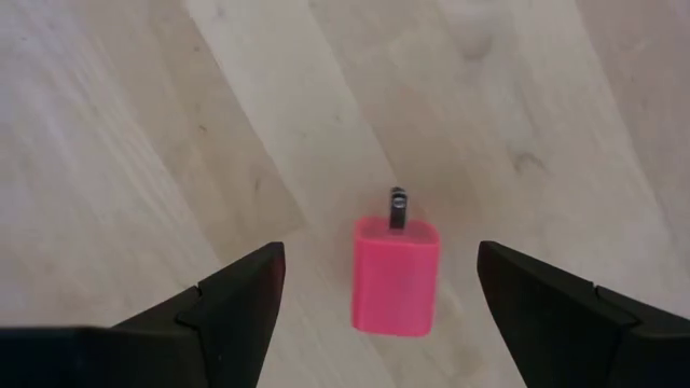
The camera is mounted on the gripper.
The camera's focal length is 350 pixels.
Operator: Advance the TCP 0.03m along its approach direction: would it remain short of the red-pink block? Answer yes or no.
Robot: no
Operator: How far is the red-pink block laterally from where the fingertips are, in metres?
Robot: right 0.008
